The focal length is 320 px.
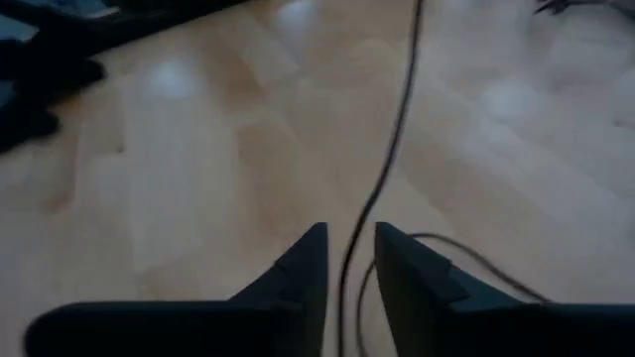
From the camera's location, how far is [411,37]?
1.046ft

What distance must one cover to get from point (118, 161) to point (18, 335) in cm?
13.4

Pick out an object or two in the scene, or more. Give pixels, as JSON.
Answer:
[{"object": "cord", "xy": [390, 149]}]

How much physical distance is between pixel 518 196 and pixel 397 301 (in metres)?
0.138

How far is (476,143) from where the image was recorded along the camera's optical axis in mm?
214

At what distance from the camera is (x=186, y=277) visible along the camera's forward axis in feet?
0.602

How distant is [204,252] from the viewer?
0.192m

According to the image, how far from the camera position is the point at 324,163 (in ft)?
0.738

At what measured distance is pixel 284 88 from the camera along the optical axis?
0.295 meters

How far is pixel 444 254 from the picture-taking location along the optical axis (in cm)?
16.8

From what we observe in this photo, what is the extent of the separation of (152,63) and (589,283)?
433 millimetres

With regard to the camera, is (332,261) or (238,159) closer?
(332,261)

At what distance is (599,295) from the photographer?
0.143 m

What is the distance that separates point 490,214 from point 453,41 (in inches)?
7.75

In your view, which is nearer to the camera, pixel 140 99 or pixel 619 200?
pixel 619 200

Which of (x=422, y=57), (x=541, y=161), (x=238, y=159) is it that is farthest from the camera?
(x=422, y=57)

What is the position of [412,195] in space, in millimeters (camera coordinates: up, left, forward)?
(-10, -56, 195)

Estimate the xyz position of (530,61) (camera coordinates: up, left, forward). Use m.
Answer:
(0.097, -0.173, 0.263)
